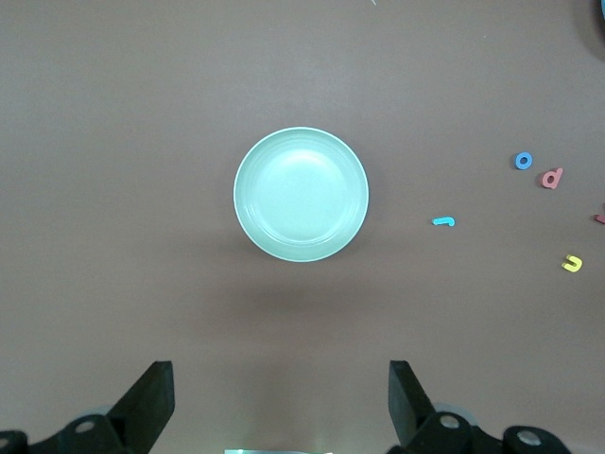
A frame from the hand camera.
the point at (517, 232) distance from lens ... 56.9 cm
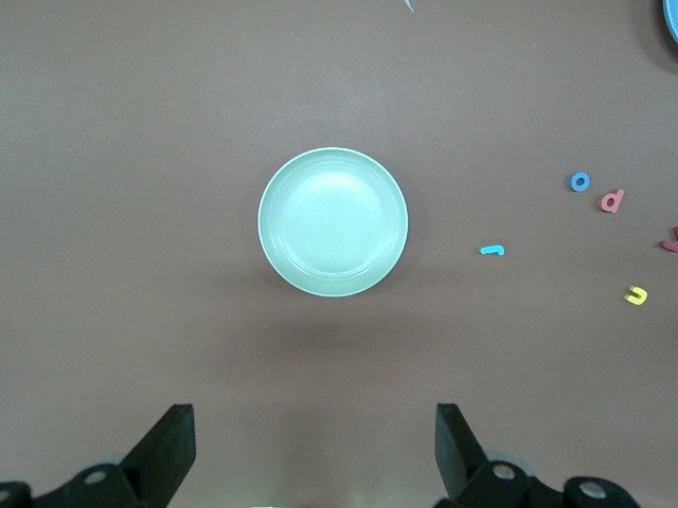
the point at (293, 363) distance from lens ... 60.4 cm
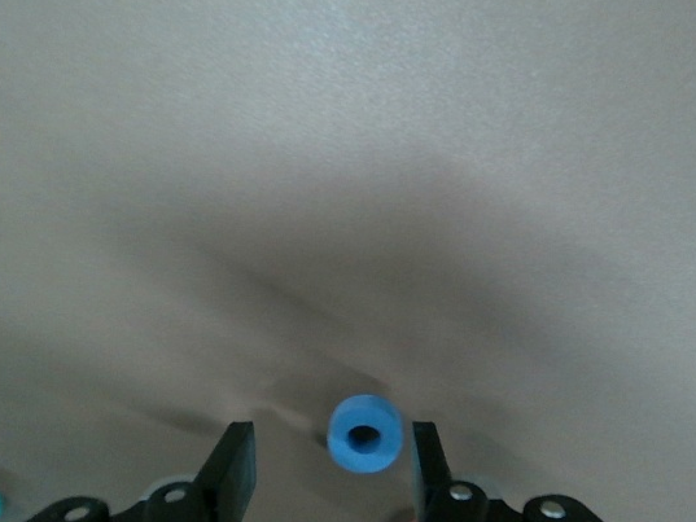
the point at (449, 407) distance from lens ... 17.0 cm
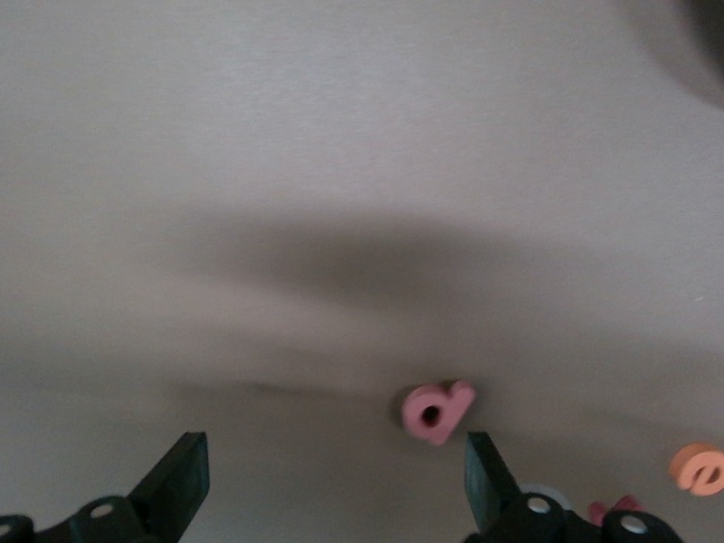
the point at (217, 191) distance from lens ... 18.6 cm
